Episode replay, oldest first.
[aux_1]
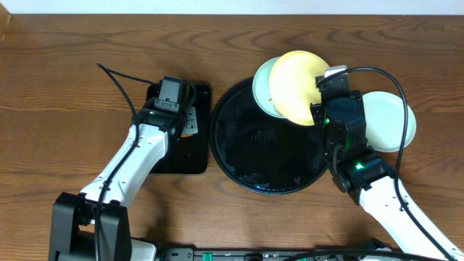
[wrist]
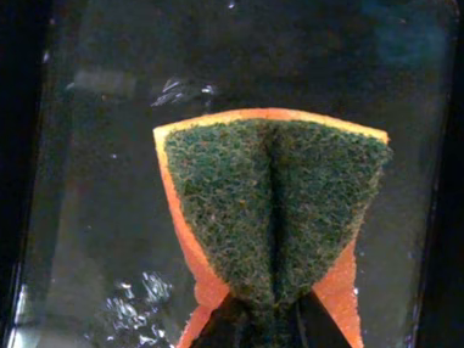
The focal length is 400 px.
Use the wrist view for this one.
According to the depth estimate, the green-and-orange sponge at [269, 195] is 80 mm from the camera.
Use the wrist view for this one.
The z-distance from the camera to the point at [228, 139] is 82 mm.
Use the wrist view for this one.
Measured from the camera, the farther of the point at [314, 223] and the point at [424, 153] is the point at [424, 153].
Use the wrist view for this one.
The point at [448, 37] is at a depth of 160 mm.
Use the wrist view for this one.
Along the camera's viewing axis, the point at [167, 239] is 174 mm out.
